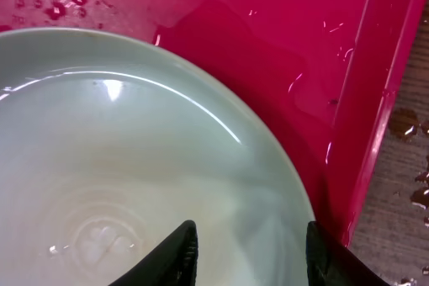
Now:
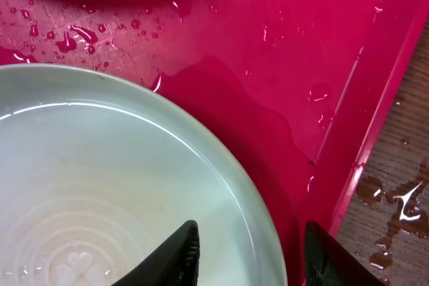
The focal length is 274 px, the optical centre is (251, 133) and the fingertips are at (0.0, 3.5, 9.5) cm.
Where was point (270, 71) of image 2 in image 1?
[276, 6]
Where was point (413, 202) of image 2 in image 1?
out of view
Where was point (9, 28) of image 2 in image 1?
out of view
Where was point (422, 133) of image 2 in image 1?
out of view
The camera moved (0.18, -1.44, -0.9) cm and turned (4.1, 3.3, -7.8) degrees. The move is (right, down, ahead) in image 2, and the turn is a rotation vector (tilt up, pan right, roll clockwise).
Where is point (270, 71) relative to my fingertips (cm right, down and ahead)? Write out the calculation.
Same point in image 1: (276, 6)
Lens distortion: small
With the camera's turn undone = (276, 6) rotated by (-4.1, -3.3, 7.8) degrees = (275, 33)
Shift in y = 33 − 71 = -38 px
Pixels from centre = 33 − 133 = -100 px
Depth = (focal length × move down − pixels from centre × move ahead) / shift = (274 × (-1.44) − (-100) × (-0.9)) / (-38) = (-394.56 − 90) / (-38) = -484.56 / (-38) = 12.8 cm
Right of the camera = (x − centre x) × depth / focal length = (270 − 251) × 12.8 / 274 = 0.9 cm
Down from the camera = (y − centre y) × depth / focal length = (71 − 133) × 12.8 / 274 = -2.9 cm
From the fingertips = (right, down, depth) − fingertips = (0.9, -2.9, 12.8) − (0.0, 3.5, 9.5) = (0.9, -6.4, 3.3) cm
Between the fingers? no
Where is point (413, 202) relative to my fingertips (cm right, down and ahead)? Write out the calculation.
Same point in image 1: out of view, so can't triangulate
Depth by eye ≈ 12.9 cm
Right of the camera = (x − centre x) × depth / focal length = (413 − 251) × 12.9 / 274 = 7.6 cm
Down from the camera = (y − centre y) × depth / focal length = (202 − 133) × 12.9 / 274 = 3.2 cm
From the fingertips = (right, down, depth) − fingertips = (7.6, 3.2, 12.9) − (0.0, 3.5, 9.5) = (7.6, -0.3, 3.4) cm
Between the fingers? no
